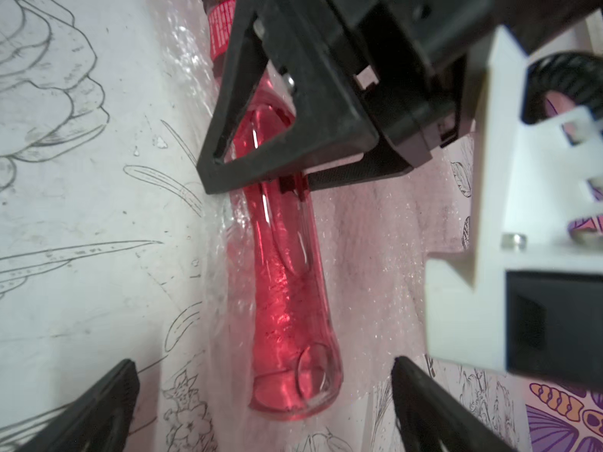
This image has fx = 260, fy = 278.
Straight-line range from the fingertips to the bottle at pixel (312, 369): 3.3 cm.
